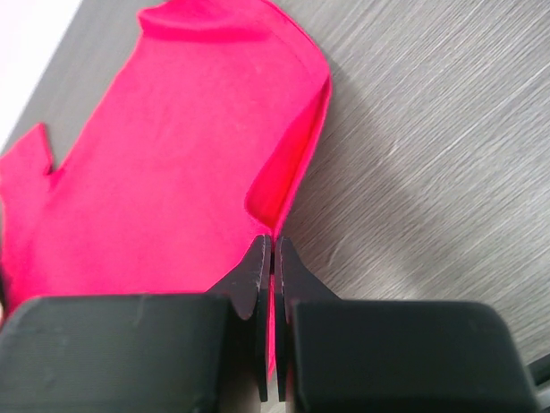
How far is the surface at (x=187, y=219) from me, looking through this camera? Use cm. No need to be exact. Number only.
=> 41
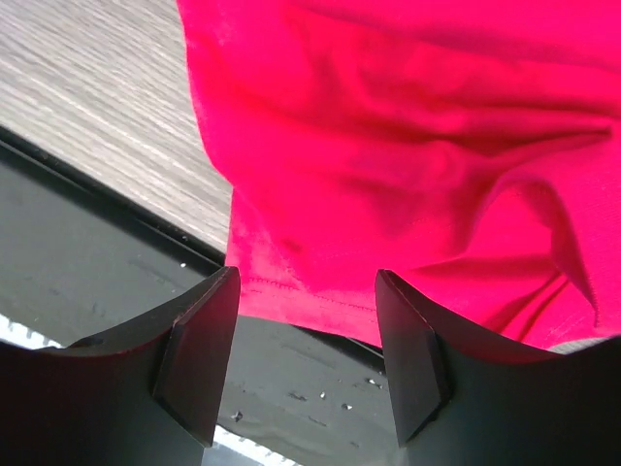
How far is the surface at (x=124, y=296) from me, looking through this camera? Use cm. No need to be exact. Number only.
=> 21
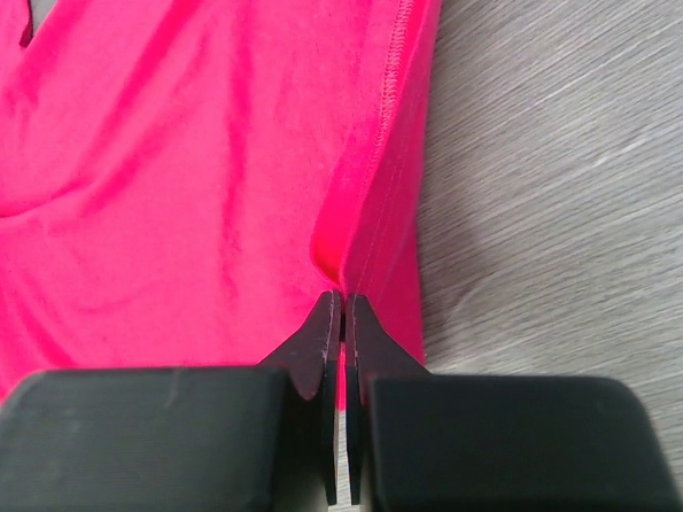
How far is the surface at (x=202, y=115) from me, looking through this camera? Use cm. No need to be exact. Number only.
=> 33
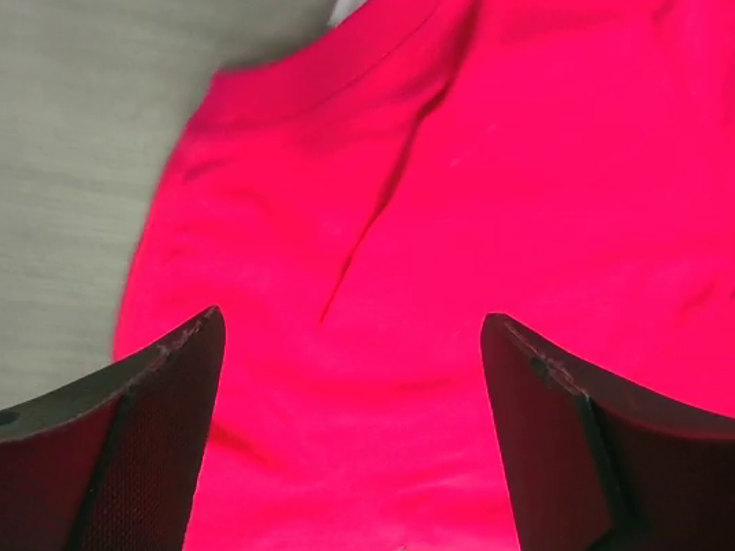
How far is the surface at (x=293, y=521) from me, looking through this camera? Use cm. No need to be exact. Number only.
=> 32
